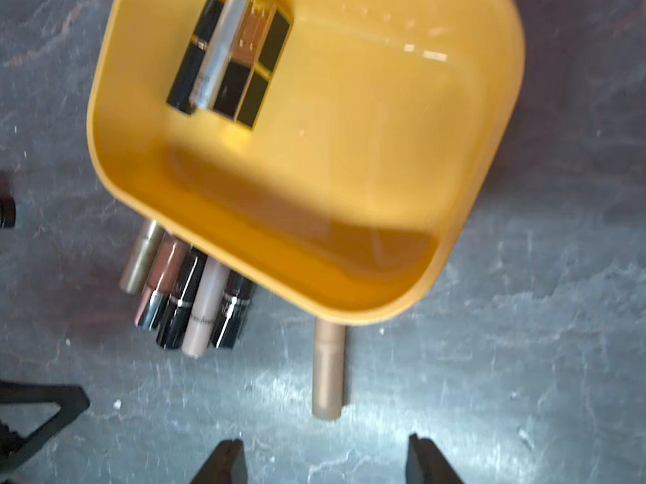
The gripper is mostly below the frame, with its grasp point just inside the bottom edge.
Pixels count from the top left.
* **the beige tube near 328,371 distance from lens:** 242 millimeters
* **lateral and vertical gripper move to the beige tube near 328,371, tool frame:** right 3 millimeters, down 86 millimeters
